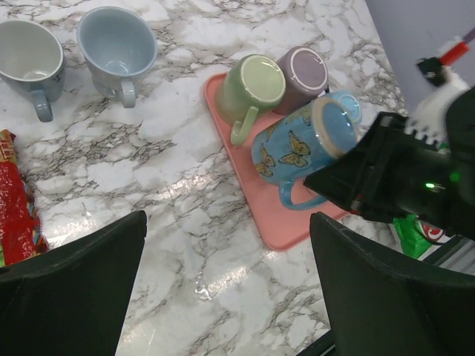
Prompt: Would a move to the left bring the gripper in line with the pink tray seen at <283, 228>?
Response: no

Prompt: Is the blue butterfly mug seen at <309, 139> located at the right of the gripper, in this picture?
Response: yes

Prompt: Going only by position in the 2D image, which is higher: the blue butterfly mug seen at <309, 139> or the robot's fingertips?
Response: the blue butterfly mug seen at <309, 139>

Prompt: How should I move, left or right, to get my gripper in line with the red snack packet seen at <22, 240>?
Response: left

